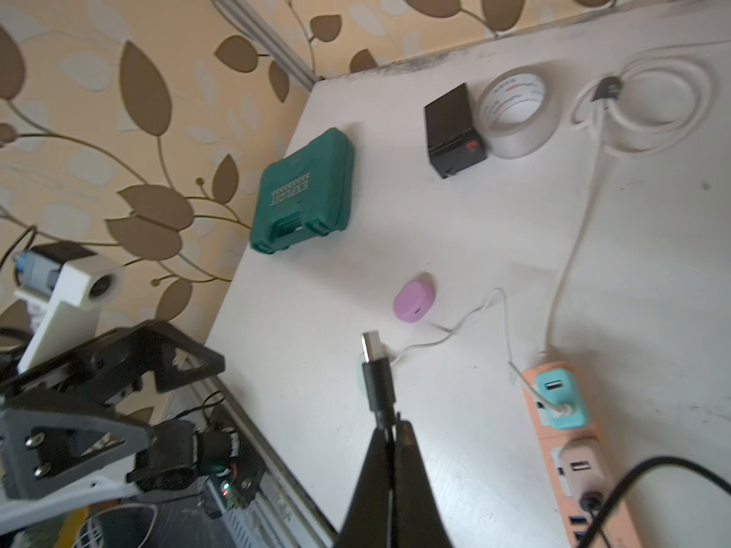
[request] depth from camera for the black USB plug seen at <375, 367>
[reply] About 3.7 inches
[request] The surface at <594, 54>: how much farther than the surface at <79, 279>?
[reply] About 4.4 inches
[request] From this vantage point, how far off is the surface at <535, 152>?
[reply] About 14.4 inches
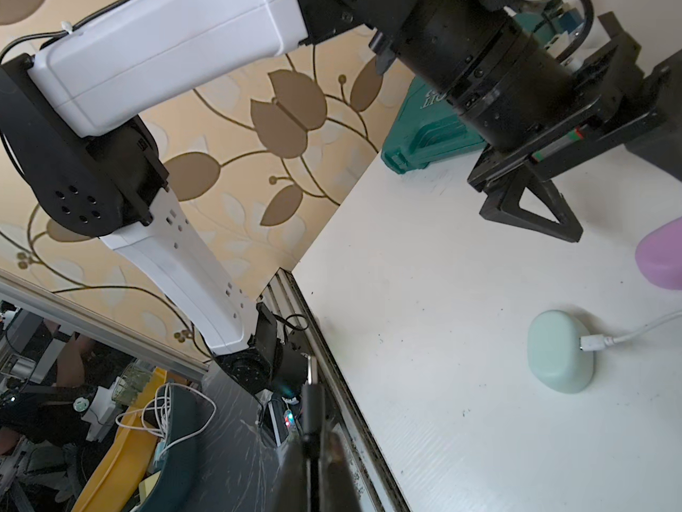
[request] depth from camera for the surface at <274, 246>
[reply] About 31.7 inches
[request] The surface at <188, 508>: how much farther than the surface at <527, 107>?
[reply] About 13.8 inches
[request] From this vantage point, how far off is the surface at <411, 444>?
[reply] About 14.3 inches
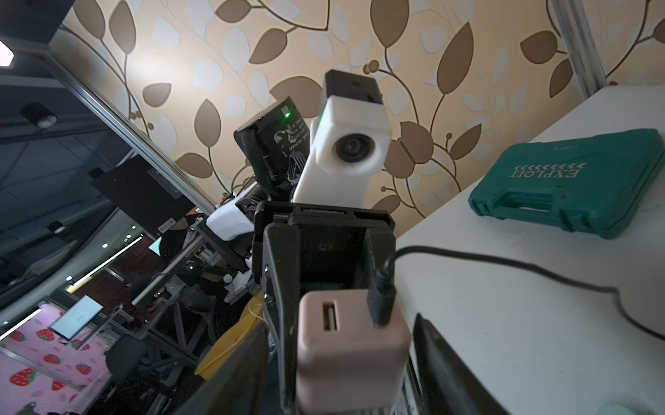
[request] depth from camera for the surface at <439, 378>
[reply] About 2.7 inches
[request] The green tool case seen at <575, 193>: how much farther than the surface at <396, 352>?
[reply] About 11.7 inches
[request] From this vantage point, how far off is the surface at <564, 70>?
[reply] About 24.6 inches
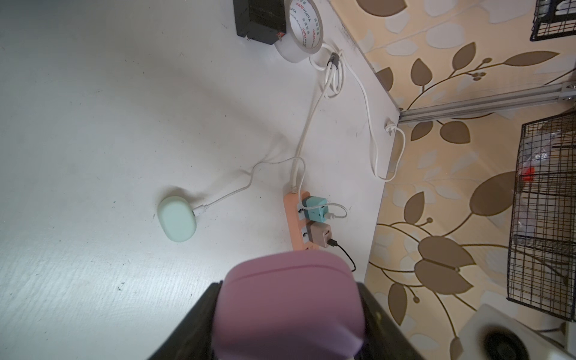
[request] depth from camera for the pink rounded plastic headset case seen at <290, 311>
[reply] About 2.7 inches
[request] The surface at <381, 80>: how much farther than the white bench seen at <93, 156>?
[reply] About 17.6 inches
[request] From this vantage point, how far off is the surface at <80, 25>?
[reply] About 8.6 inches
